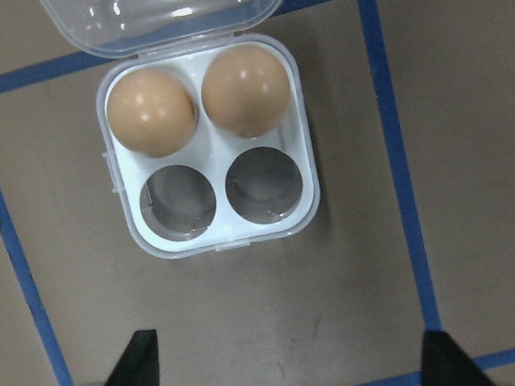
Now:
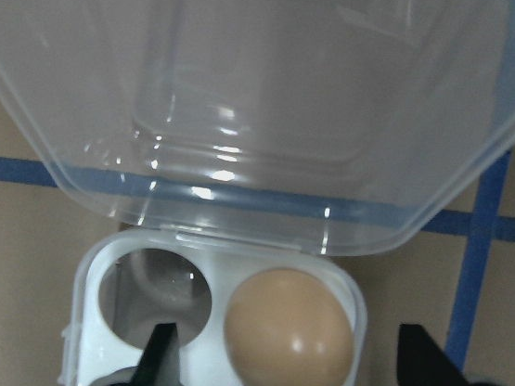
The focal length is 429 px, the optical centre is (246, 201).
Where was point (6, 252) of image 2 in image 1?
[46, 138]
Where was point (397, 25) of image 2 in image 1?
out of view
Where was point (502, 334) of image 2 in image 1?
[410, 57]
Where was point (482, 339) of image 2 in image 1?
[397, 66]
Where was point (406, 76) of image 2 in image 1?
out of view
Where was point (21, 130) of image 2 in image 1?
[21, 45]
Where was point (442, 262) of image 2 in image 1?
[346, 20]
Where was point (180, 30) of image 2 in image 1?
out of view
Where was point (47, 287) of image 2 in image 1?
[83, 152]
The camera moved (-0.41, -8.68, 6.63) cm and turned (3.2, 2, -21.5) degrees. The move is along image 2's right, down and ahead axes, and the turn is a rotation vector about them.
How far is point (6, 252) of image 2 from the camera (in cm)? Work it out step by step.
Match in image 1: (46, 138)
Lens distortion: small
Without the rotation = (46, 138) rotated by (-3.2, -2, 21.5) degrees = (63, 89)
Disparity in y = 89 - 252 = -163 px
Pixels from centre = 89 - 201 = -112 px
Depth = (focal length * move down - pixels from centre * move ahead) / disparity = (429 * (-8.68) - (-112) * 6.63) / (-163) = (-3723.72 - (-742.56)) / (-163) = -2981.16 / (-163) = 18.3 cm
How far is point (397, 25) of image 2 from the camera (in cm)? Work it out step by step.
Match in image 1: out of view, so can't triangulate
Depth ≈ 16.6 cm
